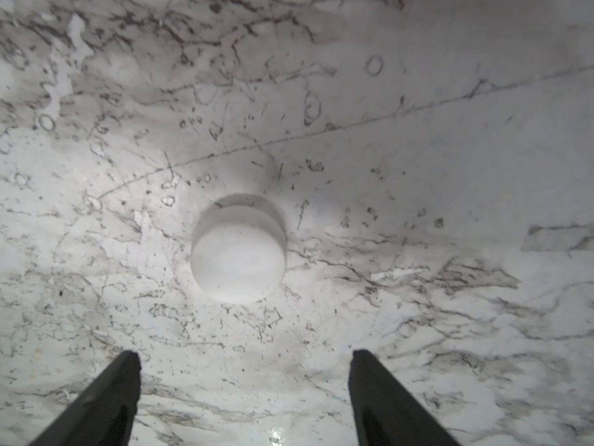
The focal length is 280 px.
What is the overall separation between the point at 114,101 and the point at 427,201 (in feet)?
0.394

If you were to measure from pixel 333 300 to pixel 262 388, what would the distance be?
0.074 metres

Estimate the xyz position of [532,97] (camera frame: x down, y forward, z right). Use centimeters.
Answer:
(-3.9, 10.6, 7.6)

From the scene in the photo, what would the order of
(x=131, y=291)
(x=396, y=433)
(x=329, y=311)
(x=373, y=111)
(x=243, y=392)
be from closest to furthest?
1. (x=396, y=433)
2. (x=373, y=111)
3. (x=131, y=291)
4. (x=329, y=311)
5. (x=243, y=392)

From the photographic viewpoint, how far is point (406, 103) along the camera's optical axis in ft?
0.328

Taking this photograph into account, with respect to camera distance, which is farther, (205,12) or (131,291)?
(131,291)

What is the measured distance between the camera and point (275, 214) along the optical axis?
0.113m

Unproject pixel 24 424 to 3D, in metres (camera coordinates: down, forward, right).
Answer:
(0.125, 0.163, -0.181)

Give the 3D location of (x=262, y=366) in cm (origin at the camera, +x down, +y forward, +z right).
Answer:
(7.4, 15.9, -2.1)

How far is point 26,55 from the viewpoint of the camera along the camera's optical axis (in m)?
0.073

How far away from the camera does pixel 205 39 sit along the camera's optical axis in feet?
0.263

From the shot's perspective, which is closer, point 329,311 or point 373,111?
point 373,111

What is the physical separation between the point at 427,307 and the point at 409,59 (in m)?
0.106

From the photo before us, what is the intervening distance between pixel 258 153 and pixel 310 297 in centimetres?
7.1

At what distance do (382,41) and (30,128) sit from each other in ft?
0.396

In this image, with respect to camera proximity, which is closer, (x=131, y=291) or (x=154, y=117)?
(x=154, y=117)

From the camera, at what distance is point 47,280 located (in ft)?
0.369

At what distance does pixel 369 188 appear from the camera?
0.113 m

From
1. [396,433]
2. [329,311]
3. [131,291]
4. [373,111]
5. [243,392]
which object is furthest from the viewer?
[243,392]

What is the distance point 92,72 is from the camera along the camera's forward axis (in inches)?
3.09

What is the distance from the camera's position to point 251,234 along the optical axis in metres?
0.106

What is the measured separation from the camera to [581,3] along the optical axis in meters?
0.094

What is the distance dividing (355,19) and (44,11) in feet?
0.304
